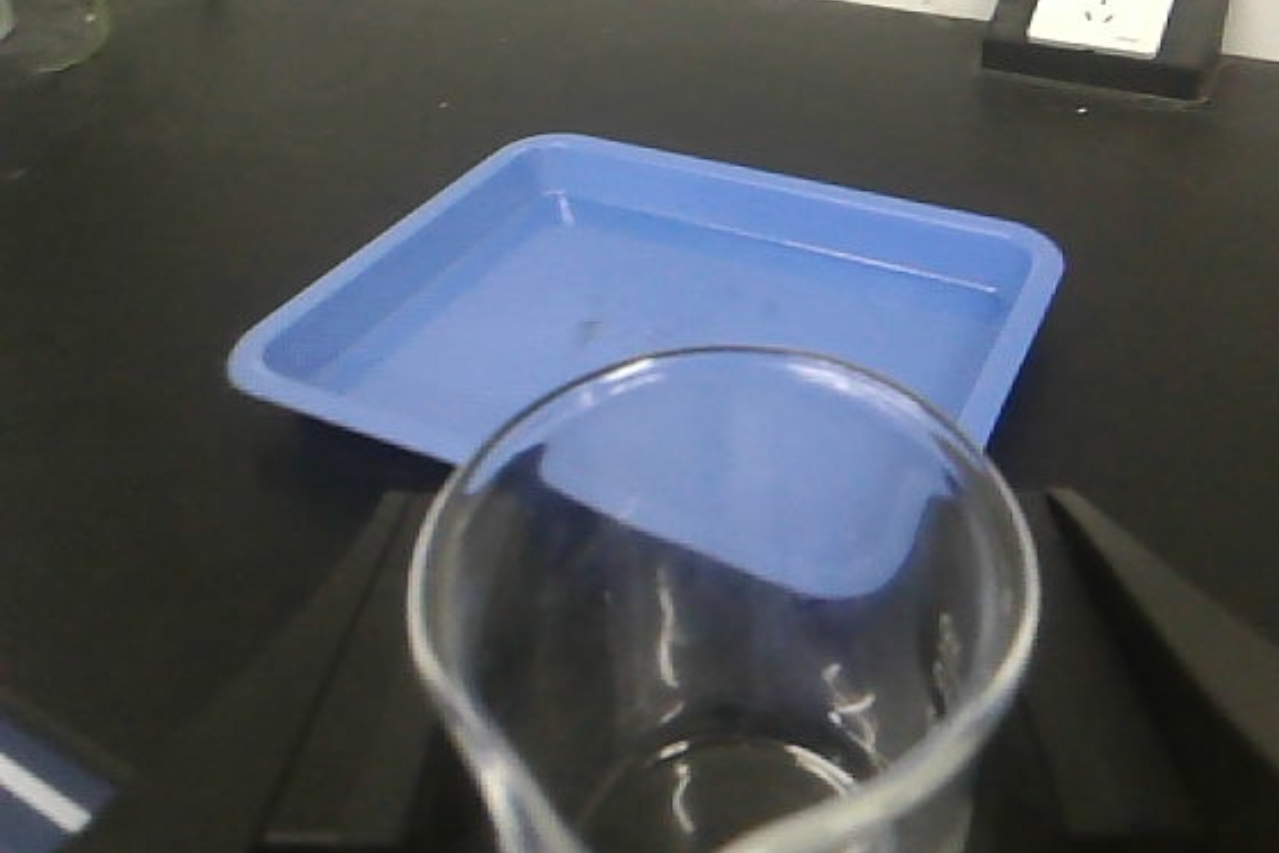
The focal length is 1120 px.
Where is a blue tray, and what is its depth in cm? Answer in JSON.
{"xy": [575, 256], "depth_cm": 61.5}
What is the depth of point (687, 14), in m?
0.915
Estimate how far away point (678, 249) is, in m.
0.616
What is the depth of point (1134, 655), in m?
0.091
